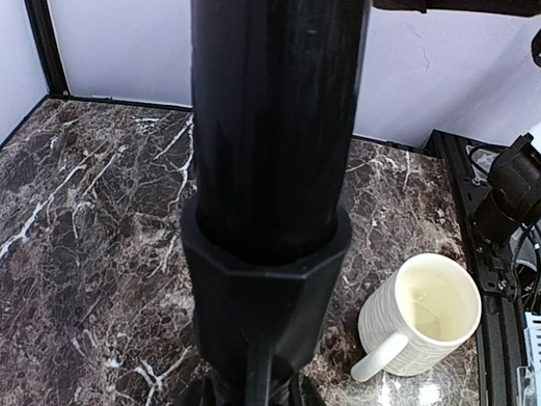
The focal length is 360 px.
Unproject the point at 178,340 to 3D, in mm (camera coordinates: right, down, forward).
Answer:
(-87, 132, 317)

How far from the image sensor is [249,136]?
61 millimetres

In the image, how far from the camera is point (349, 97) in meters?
0.062

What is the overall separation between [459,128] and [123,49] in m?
0.614

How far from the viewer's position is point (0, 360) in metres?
0.266

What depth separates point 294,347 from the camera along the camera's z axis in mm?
81

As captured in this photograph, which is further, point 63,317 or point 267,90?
point 63,317

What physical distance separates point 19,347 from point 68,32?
0.536m

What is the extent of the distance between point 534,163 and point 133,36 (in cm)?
61.5

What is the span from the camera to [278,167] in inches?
2.50

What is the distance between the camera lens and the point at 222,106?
2.39 inches

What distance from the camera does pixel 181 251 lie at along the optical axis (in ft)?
1.250

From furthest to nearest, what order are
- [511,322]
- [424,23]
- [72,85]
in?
[72,85]
[424,23]
[511,322]

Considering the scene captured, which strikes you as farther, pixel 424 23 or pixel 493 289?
pixel 424 23

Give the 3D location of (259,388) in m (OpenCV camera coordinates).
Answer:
(-0.002, 0.042, 0.074)

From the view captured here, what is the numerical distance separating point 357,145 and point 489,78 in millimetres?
263

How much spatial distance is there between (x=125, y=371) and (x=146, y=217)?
18.4 cm

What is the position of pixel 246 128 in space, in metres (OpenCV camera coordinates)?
(-0.004, -0.013, 0.061)

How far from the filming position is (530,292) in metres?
0.387

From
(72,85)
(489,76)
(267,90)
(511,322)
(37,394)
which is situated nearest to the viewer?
(267,90)

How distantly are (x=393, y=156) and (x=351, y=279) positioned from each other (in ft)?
0.766

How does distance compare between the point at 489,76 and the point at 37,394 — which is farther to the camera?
the point at 489,76

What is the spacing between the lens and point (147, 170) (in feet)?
1.493
